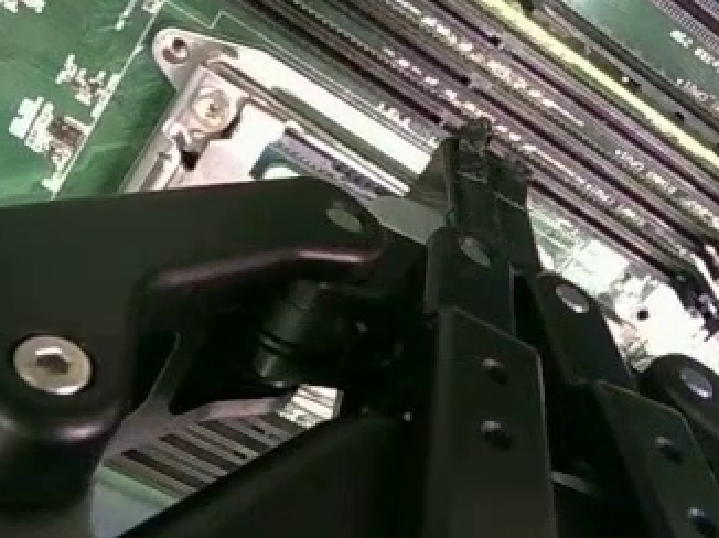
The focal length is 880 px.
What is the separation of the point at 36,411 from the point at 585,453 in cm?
5.8

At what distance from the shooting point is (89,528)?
0.075m

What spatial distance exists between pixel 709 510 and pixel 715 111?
12.3 cm

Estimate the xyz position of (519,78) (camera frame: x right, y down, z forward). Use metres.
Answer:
(0.033, -0.040, 0.180)

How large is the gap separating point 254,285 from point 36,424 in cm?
3.7

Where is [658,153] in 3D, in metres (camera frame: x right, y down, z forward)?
(0.066, -0.025, 0.188)

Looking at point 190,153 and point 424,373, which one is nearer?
point 424,373

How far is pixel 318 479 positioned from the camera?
0.267ft

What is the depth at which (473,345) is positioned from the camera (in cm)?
9.6

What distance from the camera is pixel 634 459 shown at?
0.293ft

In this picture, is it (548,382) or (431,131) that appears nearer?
(548,382)

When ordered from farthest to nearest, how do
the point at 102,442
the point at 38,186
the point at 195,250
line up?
the point at 38,186
the point at 195,250
the point at 102,442

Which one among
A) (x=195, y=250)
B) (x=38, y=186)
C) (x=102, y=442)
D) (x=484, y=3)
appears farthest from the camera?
(x=38, y=186)

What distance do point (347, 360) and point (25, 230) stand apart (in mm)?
44

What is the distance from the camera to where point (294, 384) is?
114mm

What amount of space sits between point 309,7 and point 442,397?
110mm

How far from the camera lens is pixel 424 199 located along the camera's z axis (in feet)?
0.507

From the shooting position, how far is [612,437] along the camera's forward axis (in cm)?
9.3

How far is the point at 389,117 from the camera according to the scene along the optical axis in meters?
0.187

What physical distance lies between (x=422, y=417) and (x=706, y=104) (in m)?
0.130

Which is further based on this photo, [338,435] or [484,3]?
[484,3]

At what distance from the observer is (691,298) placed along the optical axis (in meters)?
0.198

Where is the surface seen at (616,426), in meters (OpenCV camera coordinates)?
(0.028, 0.017, 0.094)
